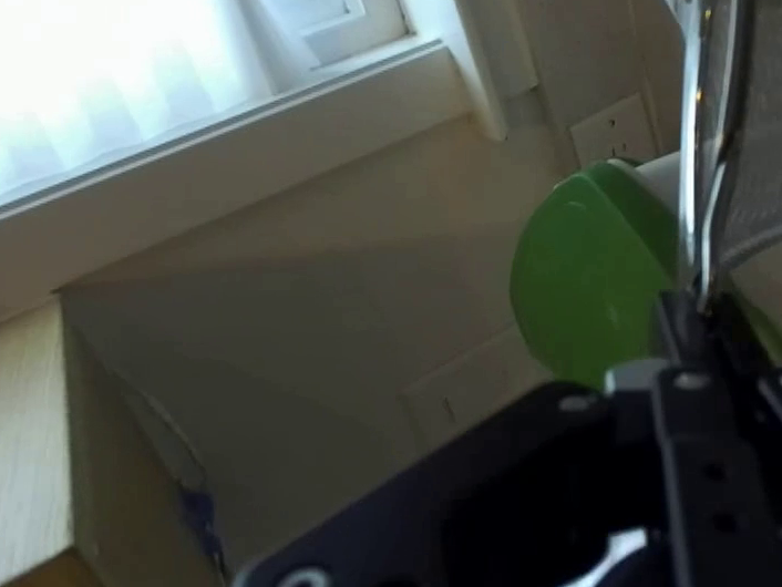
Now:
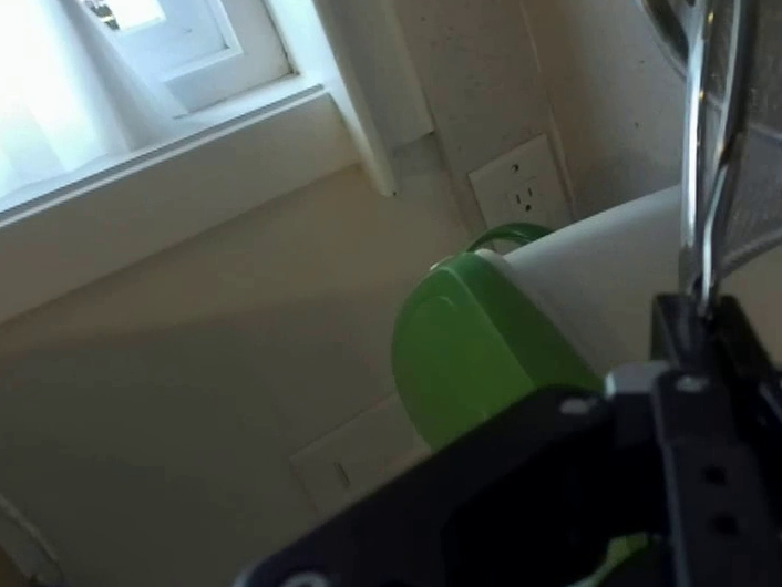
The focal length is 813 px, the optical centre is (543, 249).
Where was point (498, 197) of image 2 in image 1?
[596, 150]
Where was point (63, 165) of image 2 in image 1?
[214, 106]
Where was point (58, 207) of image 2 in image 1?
[214, 140]
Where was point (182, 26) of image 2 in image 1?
out of view
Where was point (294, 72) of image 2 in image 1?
[410, 32]
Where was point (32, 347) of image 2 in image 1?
[187, 268]
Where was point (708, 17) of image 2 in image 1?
moved
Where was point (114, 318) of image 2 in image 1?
[256, 246]
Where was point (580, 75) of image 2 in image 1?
[677, 32]
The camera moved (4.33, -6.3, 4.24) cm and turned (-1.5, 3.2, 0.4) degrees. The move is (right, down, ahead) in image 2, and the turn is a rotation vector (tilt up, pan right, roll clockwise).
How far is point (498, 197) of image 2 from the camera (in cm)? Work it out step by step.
Same point in image 1: (596, 150)
Lens distortion: small
Without the rotation = (596, 150) rotated by (1.5, -3.2, -0.4) degrees = (550, 128)
Disparity in y = 128 - 197 = -69 px
Pixels from centre = 128 - 249 = -121 px
Depth = (focal length · move down - pixels from centre · move ahead) / disparity = (813 · (-6.3) - (-121) · 4.24) / (-69) = (-5121.9 - (-513.04)) / (-69) = -4608.86 / (-69) = 66.8 cm
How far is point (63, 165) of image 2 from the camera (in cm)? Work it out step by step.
Same point in image 1: (214, 106)
Lens distortion: small
Without the rotation = (214, 106) rotated by (1.5, -3.2, -0.4) degrees = (157, 83)
Disparity in x = 157 - 63 = 94 px
Pixels from centre = 157 - 543 = -386 px
Depth = (focal length · move right - pixels from centre · move ahead) / disparity = (813 · 4.33 - (-386) · 4.24) / 94 = (3520.29 - (-1636.64)) / 94 = 5156.93 / 94 = 54.9 cm
